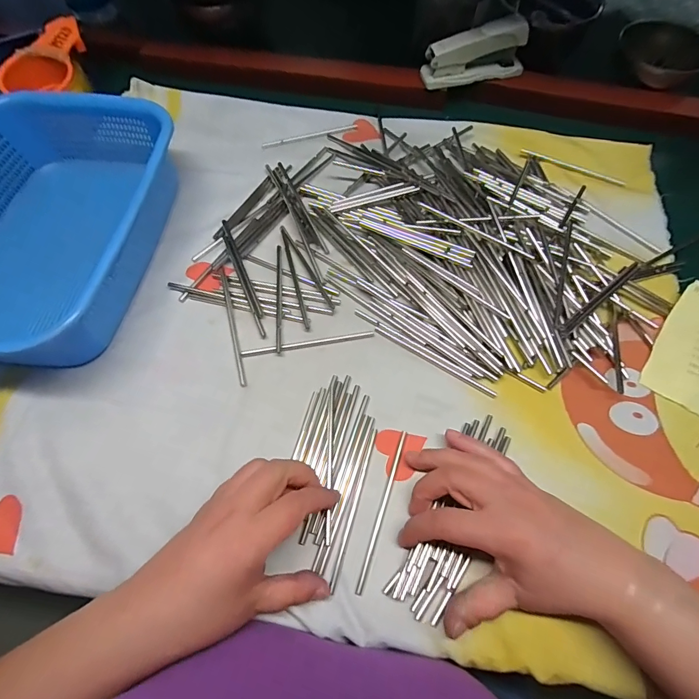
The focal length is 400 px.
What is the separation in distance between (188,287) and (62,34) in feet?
1.212

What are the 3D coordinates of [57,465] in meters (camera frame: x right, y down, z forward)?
(-0.228, 0.091, 0.314)

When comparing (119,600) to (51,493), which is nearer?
(119,600)

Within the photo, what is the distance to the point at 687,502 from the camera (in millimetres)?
303

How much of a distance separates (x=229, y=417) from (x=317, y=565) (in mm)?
135

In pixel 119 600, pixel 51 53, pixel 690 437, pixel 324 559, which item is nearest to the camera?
pixel 119 600

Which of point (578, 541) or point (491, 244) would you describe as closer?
point (578, 541)

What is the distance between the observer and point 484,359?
13.74 inches

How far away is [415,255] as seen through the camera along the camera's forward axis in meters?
0.398

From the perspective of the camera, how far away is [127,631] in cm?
22.2

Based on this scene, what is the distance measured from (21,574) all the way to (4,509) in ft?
0.170

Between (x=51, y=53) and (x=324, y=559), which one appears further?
(x=51, y=53)

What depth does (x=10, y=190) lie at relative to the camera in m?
0.434

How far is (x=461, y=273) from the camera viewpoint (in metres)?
0.384

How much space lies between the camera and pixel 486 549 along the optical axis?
252 mm

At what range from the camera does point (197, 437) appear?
33.1cm

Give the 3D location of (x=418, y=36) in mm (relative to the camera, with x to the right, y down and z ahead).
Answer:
(92, -417, 536)

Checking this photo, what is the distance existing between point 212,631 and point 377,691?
0.102 meters

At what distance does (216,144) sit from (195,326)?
0.799 feet

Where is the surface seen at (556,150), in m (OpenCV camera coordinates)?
(0.241, -0.231, 0.465)

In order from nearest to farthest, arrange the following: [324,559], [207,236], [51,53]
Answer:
[324,559], [207,236], [51,53]

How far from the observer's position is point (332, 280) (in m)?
0.395

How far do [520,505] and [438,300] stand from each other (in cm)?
19.0
